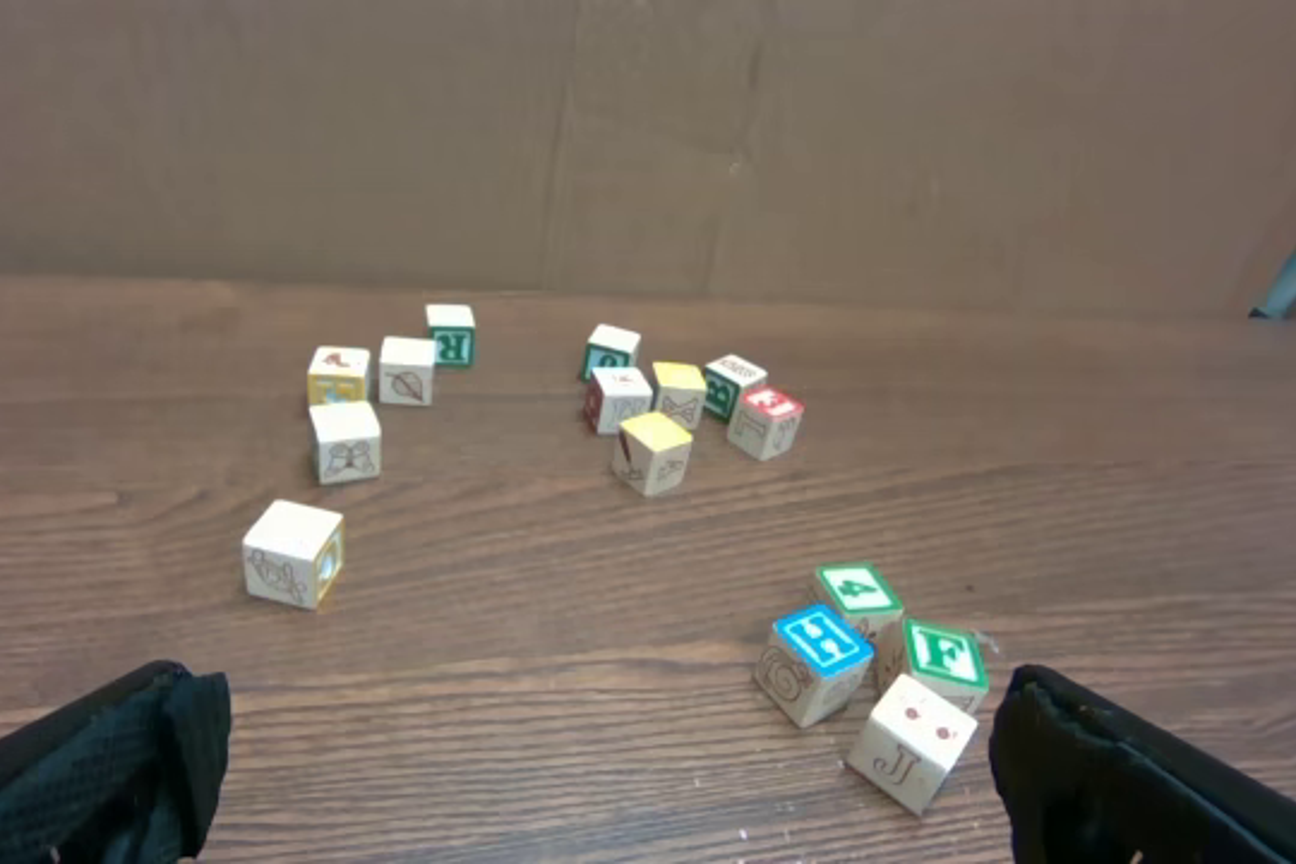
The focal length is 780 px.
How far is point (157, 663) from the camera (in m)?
0.088
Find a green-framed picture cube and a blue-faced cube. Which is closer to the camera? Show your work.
Green-framed picture cube: pixel (450, 320), depth ≈ 49.6 cm
Blue-faced cube: pixel (812, 661), depth ≈ 29.7 cm
Comparison: 29.7 < 49.6
Closer: blue-faced cube
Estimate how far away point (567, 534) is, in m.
0.386
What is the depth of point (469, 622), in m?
0.329
